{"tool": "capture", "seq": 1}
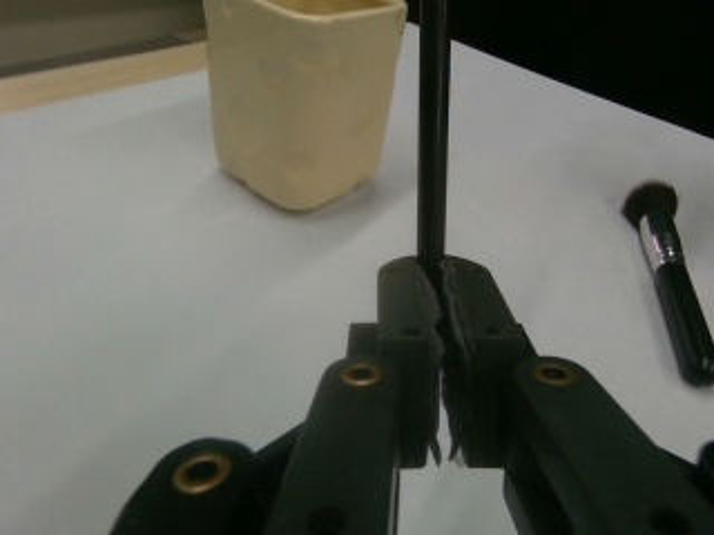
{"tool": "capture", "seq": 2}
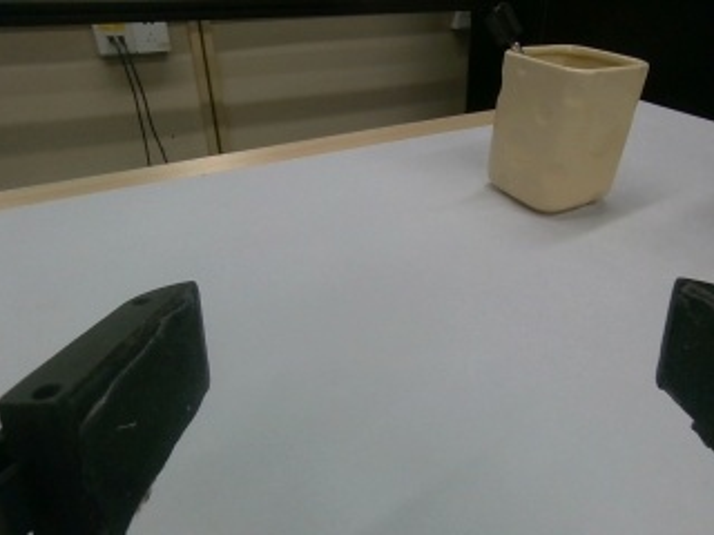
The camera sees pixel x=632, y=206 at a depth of 0.384 m.
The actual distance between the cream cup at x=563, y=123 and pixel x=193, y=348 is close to 0.315 m.
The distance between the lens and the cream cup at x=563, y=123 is 0.325 m.
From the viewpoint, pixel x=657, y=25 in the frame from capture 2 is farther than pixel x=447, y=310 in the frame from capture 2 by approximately 0.719 m.
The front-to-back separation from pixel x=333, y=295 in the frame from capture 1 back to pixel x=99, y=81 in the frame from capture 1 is 0.176 m.
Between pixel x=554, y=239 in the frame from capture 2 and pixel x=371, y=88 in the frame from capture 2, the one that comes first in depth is pixel x=554, y=239 in the frame from capture 2.
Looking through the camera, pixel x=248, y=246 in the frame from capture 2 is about 0.332 m away.
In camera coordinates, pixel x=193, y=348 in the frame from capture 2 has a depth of 0.086 m.
